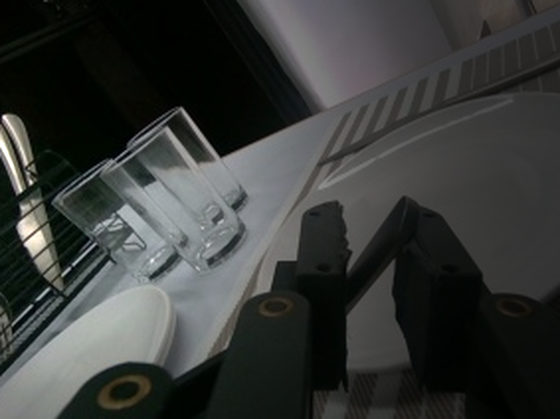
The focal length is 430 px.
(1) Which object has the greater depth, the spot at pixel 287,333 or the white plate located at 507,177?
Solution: The white plate located at 507,177
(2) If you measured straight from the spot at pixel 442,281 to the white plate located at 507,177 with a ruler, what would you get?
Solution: 17.3cm
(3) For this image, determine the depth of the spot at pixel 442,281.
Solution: 7.2cm
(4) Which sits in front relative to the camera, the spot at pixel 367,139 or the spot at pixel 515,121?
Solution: The spot at pixel 515,121
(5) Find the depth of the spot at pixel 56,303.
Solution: 46.7cm
